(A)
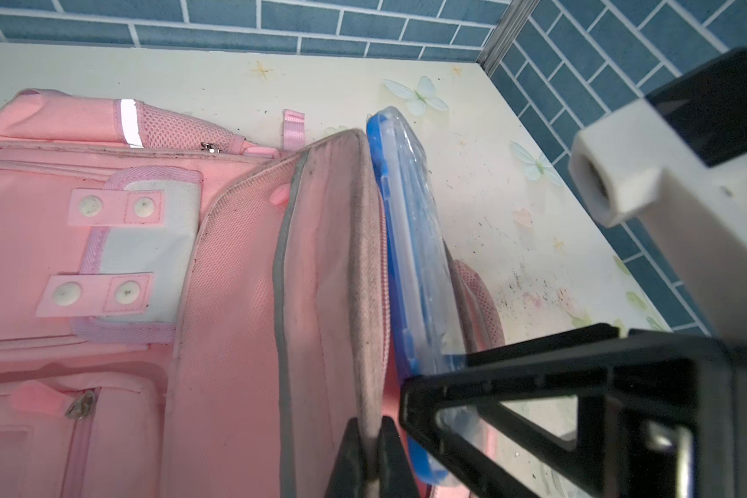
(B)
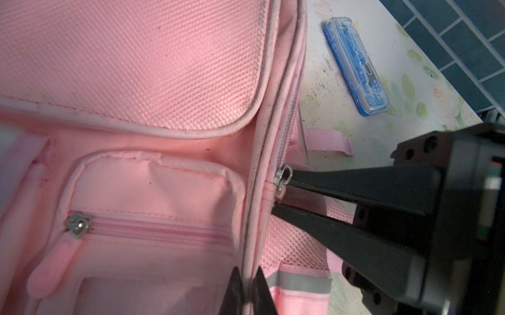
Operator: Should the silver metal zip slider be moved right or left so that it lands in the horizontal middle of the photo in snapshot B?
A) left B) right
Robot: B
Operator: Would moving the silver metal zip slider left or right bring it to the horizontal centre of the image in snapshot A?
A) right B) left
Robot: A
